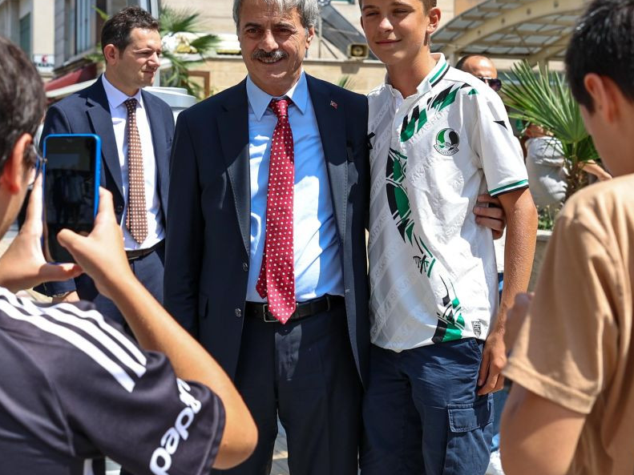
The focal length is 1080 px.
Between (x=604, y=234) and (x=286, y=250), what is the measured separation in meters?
1.73

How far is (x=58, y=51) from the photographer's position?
41.7m

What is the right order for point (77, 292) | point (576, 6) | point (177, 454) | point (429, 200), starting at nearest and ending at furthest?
point (177, 454) → point (429, 200) → point (77, 292) → point (576, 6)

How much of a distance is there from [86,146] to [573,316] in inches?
36.4

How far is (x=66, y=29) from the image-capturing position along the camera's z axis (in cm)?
3988

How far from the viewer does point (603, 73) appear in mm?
1770

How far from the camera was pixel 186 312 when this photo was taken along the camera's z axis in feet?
11.4

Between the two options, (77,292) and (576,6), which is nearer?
(77,292)

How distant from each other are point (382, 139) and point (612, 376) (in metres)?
1.81

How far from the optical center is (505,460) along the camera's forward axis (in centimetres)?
177

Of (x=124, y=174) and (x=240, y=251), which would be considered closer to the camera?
(x=240, y=251)

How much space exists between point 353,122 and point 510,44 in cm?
2321

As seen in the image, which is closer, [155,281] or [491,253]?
[491,253]

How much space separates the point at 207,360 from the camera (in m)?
1.81

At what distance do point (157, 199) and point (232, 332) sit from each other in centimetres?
181

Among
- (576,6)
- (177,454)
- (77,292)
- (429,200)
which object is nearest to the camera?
(177,454)

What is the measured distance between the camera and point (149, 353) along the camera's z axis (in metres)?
1.71

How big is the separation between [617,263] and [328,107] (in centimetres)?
191

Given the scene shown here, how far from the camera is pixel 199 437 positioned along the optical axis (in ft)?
5.62

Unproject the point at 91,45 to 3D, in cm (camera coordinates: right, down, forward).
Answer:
(-748, -639, 3568)

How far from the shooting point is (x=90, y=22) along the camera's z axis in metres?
35.2

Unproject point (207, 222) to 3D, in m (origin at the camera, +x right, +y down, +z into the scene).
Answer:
(-0.35, -0.05, 3.42)

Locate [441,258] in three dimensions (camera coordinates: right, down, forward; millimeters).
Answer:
(378, 63, 3295)
